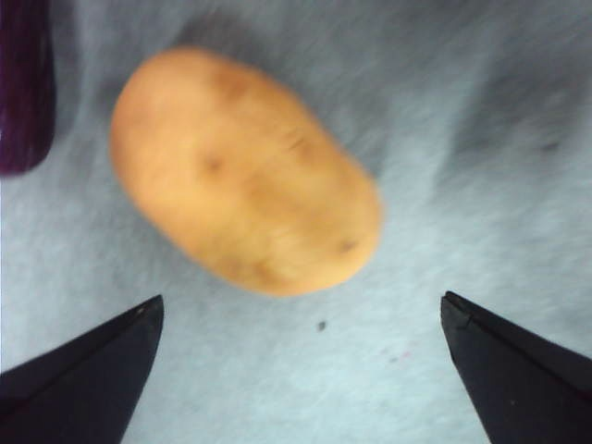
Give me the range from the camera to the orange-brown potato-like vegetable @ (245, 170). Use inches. about 4.8 in
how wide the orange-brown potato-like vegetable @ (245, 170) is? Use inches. about 2.4 in
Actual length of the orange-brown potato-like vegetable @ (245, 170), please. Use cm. about 9.4 cm
